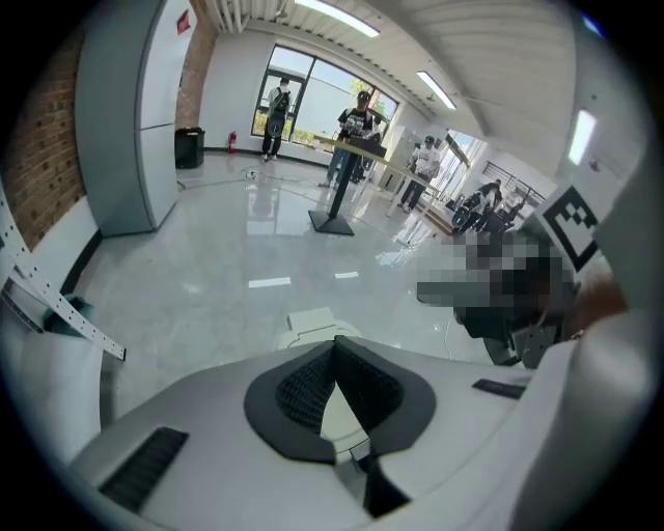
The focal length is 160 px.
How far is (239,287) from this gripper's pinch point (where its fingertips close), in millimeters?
790

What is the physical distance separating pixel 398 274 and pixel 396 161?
4095 millimetres

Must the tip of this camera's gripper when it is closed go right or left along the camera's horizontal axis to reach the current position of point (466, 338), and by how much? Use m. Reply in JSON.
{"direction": "right", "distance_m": 1.062}

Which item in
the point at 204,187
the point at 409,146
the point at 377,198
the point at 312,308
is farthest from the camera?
the point at 409,146

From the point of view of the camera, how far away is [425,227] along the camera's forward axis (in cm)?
270.1

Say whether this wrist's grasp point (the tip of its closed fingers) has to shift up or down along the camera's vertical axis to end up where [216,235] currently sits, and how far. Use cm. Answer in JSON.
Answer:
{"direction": "up", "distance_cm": 22.8}

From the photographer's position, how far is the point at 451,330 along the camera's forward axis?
951 mm

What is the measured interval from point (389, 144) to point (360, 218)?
3.501 metres

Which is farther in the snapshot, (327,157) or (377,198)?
(327,157)

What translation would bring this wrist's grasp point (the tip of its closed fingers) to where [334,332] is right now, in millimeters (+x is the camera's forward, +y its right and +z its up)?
(216, -1, -104)

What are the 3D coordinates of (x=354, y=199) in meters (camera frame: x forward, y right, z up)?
(2.370, 0.361, 0.984)

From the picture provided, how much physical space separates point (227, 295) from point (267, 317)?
0.234 meters

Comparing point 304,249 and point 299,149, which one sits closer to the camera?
point 304,249

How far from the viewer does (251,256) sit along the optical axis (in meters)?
0.903

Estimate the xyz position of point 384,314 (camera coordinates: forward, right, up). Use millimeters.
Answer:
(897, 322, -327)

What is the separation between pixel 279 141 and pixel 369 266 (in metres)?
3.347

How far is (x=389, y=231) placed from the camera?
1.862 meters

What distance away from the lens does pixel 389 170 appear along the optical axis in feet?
13.229

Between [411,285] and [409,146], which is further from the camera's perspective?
[409,146]

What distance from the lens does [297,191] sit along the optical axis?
6.225 ft

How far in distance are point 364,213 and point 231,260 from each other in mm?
1737

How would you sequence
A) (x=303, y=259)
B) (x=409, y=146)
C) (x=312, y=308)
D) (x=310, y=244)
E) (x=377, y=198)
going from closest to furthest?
(x=312, y=308) < (x=303, y=259) < (x=310, y=244) < (x=377, y=198) < (x=409, y=146)

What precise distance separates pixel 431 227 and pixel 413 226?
2.872ft

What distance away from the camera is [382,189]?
4.009 meters

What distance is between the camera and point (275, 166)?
8.399 ft

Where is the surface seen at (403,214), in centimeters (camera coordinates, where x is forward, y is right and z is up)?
(277.1, 137.0, 90.7)

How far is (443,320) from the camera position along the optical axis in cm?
100.1
